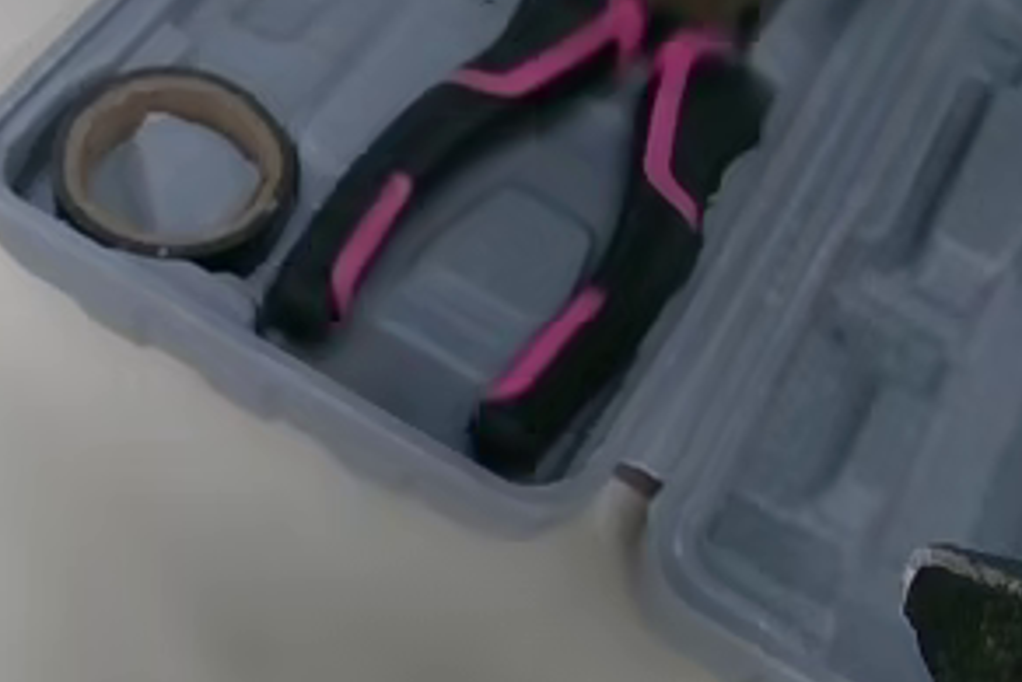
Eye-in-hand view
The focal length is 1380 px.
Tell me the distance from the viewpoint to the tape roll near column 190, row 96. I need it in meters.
About 0.25 meters from the camera.
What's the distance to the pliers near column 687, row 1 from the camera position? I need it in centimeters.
Somewhere near 27 centimeters.
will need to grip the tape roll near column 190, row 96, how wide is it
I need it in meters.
Around 0.04 meters across.
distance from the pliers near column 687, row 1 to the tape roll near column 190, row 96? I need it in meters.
My estimate is 0.10 meters.
